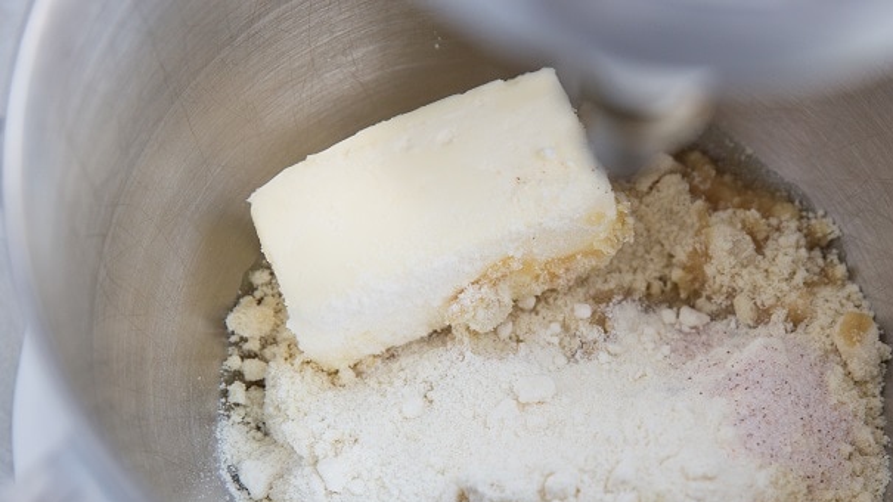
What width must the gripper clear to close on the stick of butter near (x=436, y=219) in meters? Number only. 0.056
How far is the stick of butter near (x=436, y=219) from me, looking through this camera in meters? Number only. 0.389
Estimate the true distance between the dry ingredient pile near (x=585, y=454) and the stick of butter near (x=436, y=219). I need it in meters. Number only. 0.068
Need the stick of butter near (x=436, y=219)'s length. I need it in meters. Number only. 0.083
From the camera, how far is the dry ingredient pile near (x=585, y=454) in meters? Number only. 0.384
